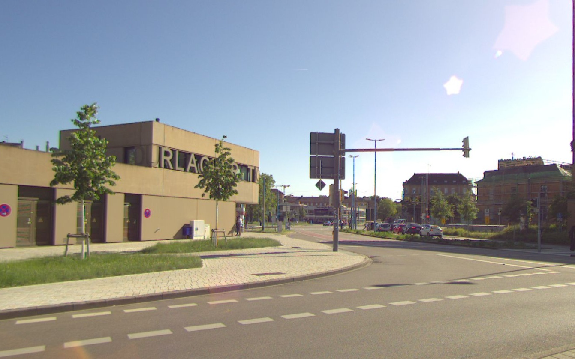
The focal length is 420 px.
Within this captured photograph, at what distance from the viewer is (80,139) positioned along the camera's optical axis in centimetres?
1599

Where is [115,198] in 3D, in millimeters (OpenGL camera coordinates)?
(-10060, -1140, -25767)

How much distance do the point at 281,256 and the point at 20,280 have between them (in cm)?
859

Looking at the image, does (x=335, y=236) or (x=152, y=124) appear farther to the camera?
(x=152, y=124)

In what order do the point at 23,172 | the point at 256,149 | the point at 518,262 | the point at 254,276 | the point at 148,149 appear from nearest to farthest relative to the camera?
the point at 254,276
the point at 518,262
the point at 23,172
the point at 148,149
the point at 256,149

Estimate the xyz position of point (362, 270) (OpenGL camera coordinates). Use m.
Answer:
(2.23, -2.59, -12.22)

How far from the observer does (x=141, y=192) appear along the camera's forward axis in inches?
1082

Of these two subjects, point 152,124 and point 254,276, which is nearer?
point 254,276

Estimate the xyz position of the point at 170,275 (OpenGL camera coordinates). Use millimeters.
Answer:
(-2910, -2309, -10698)

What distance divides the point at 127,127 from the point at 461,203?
4688cm

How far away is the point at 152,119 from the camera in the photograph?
93.9ft

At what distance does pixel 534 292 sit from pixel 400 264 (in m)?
5.76

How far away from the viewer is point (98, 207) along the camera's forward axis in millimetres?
25107

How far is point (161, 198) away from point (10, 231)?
9.60m

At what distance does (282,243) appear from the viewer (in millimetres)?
23652

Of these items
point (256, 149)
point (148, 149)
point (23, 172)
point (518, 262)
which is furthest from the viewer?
point (256, 149)

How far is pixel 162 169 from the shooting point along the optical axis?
2914 cm

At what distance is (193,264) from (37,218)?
12432 mm

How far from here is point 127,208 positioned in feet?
88.2

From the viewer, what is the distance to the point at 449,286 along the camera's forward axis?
9.03m

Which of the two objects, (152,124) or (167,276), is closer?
(167,276)

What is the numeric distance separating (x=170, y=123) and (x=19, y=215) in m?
11.3

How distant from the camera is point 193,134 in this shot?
105 ft
